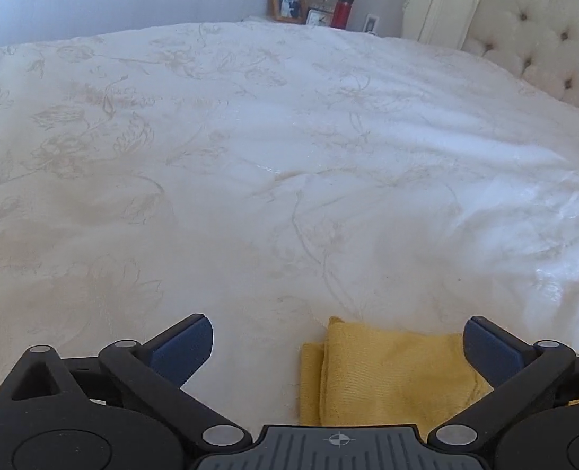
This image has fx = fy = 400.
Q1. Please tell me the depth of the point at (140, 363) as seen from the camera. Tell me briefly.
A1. Roughly 8.5 centimetres from the viewpoint.

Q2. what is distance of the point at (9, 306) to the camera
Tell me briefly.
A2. Around 18.2 centimetres.

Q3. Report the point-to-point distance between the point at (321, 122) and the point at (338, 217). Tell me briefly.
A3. 16.5 centimetres

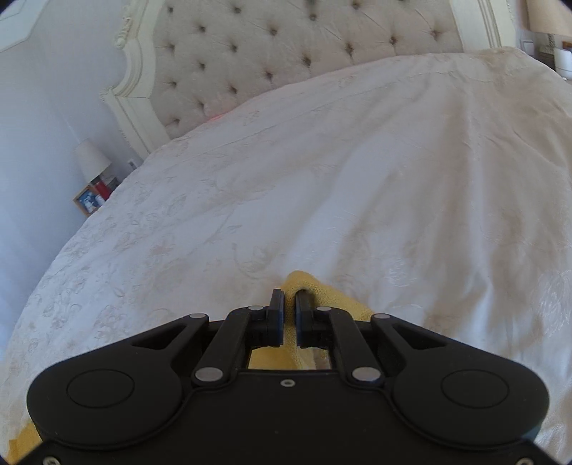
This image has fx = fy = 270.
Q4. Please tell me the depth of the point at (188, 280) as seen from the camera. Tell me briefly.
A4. Roughly 34.2 centimetres from the viewpoint.

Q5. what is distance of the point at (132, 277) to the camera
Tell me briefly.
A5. Around 39.5 centimetres.

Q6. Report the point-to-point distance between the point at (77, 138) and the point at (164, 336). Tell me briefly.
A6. 190.7 centimetres

